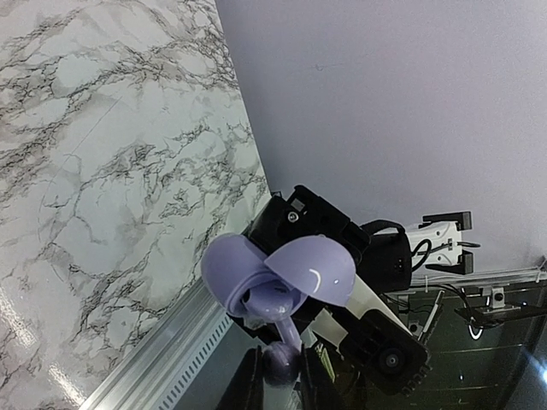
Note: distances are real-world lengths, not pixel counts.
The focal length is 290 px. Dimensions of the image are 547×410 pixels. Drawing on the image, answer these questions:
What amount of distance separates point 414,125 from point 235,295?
24.19 inches

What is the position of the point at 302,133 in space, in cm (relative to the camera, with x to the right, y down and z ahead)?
(5.7, -18.2, 66.3)

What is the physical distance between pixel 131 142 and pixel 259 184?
0.346 metres

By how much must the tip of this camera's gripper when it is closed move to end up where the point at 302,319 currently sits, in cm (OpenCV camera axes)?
(1.2, 0.9, 6.3)

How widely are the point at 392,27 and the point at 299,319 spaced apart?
23.83 inches

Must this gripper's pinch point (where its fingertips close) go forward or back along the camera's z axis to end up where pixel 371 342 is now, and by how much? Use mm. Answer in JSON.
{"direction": "forward", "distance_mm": 56}

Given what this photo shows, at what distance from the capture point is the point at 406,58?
1.682 ft

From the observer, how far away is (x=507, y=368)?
2694mm

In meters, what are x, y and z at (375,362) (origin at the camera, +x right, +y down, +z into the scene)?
(0.055, 0.087, 0.144)

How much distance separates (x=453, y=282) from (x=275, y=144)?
591 mm

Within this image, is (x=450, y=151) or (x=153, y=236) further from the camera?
(x=450, y=151)

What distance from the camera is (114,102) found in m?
0.313

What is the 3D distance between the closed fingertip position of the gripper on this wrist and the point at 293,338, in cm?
0.9

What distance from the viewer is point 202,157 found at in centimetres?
47.7

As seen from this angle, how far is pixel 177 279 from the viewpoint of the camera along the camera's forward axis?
0.396 metres

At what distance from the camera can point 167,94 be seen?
1.328 ft

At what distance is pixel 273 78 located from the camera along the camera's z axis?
626mm

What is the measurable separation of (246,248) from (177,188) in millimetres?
356

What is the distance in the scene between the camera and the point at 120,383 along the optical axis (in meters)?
0.274

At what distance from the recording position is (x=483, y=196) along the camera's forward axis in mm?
569

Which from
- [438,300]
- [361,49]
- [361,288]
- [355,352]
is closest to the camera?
[355,352]

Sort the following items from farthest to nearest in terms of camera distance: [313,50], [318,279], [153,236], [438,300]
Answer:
[438,300]
[313,50]
[153,236]
[318,279]

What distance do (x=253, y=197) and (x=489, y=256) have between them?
62.9cm

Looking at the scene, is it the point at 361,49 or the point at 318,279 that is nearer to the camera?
the point at 318,279

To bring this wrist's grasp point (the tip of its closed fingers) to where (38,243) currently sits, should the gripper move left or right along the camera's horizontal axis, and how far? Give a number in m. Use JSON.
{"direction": "left", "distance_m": 0.241}

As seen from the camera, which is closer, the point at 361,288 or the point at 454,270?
the point at 361,288

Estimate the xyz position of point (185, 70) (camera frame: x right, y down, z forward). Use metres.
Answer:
(-0.162, -0.242, 0.441)
